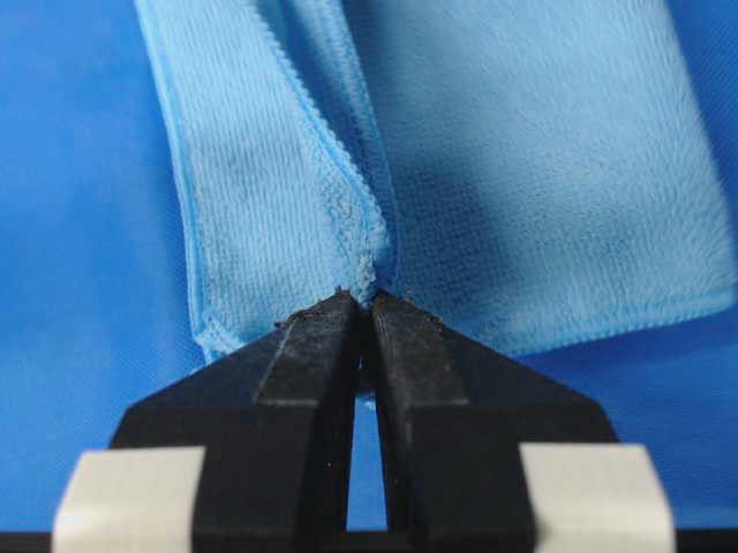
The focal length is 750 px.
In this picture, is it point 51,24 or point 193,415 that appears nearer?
point 193,415

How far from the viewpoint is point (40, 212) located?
0.748ft

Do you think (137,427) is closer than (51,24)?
Yes

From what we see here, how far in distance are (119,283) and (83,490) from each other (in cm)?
16.3

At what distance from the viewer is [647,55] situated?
0.616 ft

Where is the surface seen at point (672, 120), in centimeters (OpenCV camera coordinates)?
(7.7, -4.1, 18.6)

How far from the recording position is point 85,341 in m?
0.224

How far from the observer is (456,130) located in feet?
0.618

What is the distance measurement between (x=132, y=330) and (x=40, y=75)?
0.276 feet

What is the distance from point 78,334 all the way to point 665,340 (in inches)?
6.55

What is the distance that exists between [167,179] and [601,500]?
17.8cm

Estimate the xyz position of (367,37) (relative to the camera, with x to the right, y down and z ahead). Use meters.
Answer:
(0.001, -0.064, 0.193)

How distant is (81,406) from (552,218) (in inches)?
5.76

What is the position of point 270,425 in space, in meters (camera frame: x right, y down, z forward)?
(-0.010, 0.014, 0.078)

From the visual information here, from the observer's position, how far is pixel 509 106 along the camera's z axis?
18.9cm

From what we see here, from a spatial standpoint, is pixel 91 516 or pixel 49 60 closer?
pixel 91 516

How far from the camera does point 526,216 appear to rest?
18.5 centimetres

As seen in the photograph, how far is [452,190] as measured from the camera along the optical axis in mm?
187

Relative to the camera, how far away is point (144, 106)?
222 mm

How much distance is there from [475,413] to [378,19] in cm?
13.9

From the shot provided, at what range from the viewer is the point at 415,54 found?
19.2 cm
